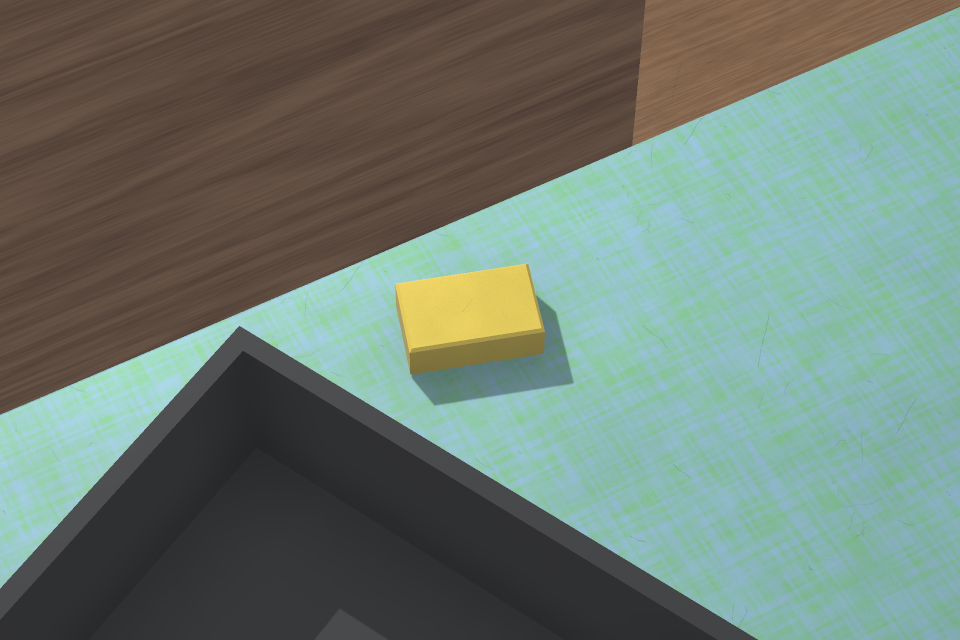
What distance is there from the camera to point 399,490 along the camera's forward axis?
92.7 centimetres

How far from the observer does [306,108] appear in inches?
57.75

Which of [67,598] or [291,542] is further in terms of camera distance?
[291,542]

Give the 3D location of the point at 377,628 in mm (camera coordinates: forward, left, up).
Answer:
(936, 40, -120)

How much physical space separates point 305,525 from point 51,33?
44.9 centimetres

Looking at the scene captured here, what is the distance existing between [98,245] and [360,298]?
48.0 centimetres

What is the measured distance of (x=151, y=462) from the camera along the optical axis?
2.955 feet

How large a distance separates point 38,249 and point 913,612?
681 millimetres

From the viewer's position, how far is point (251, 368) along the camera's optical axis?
92.9cm

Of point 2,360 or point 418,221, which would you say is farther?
point 418,221

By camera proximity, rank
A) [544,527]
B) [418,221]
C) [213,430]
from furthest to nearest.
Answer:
[418,221] → [213,430] → [544,527]

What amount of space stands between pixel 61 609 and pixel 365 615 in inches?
4.69

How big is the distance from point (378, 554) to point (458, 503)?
0.213 ft

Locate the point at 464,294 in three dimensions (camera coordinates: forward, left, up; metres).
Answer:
(1.005, 0.006, 0.011)

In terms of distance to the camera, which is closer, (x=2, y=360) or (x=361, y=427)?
(x=361, y=427)

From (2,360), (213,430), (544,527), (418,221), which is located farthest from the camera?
(418,221)

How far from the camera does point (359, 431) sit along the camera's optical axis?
910 millimetres

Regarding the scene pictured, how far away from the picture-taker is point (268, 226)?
154.1 centimetres

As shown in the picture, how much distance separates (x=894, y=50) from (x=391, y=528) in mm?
340

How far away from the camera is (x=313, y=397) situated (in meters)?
0.913

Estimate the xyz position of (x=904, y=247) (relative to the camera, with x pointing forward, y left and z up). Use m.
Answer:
(1.043, -0.184, 0.031)

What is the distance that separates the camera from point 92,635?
3.063 ft

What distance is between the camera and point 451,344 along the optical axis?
992mm
